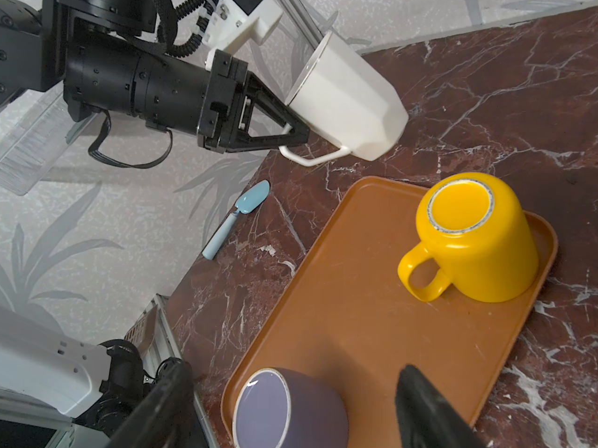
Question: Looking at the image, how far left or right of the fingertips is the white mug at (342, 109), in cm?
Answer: Best guess: 5.2 cm to the right.

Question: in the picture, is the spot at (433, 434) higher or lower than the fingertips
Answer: In the picture, the spot at (433, 434) appears lower than the fingertips.

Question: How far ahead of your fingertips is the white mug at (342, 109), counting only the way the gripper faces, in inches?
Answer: 9.2 in.

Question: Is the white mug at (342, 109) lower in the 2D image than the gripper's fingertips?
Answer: No.

